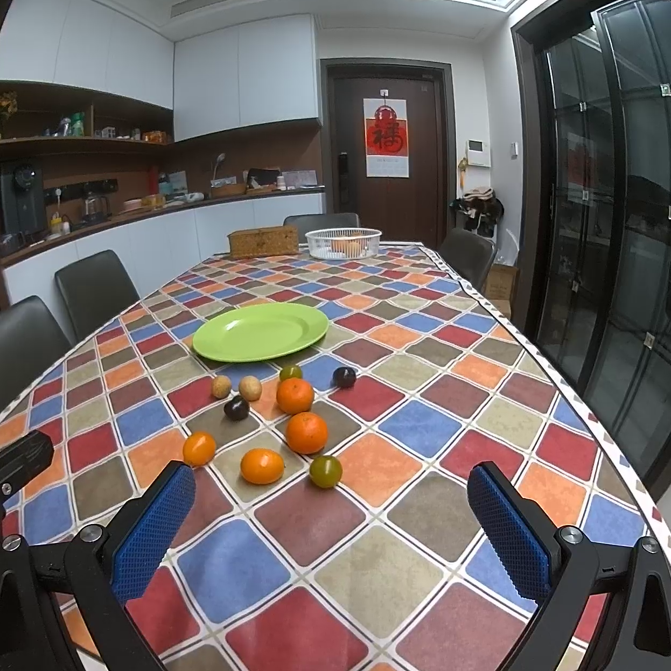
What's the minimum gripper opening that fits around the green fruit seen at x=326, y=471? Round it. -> 3 centimeters
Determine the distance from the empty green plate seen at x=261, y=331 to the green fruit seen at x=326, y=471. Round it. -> 34 centimeters
